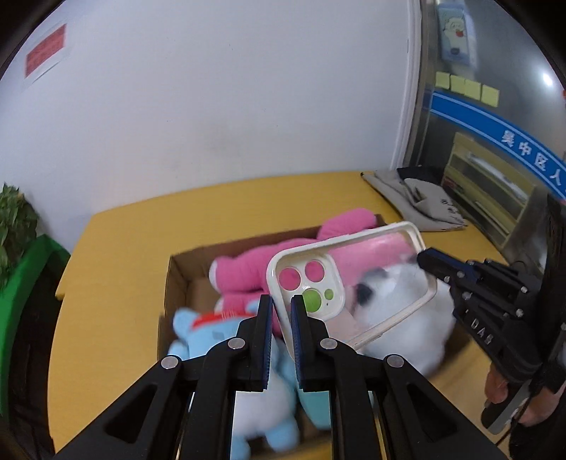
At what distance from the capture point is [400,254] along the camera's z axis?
191mm

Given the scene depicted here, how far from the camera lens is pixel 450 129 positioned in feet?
2.285

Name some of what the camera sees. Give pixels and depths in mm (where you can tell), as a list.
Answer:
- yellow table [124,255]: 506 mm
- pink plush [248,272]: 376 mm
- blue plush [198,329]
- open cardboard box [180,280]: 408 mm
- white panda plush [406,339]
- clear phone case [354,280]

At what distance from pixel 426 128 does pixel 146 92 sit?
1.265 meters

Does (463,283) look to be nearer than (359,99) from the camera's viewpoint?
Yes

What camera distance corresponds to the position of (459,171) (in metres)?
0.727

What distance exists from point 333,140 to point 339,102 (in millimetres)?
169

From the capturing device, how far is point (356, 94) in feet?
2.291

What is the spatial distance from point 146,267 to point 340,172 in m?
0.841

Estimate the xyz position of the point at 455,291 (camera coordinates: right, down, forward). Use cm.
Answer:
(14.0, 4.1, 12.9)

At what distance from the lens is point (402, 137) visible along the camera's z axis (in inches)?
34.72

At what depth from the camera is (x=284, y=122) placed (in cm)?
72.8

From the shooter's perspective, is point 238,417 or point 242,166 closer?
point 238,417

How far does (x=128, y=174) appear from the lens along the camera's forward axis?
2.203ft

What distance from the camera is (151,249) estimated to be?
527 millimetres

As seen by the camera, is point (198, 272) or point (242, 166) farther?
point (242, 166)

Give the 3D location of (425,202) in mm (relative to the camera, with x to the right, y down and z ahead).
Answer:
(498, -133, 624)

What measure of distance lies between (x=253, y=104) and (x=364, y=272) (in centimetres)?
72.4
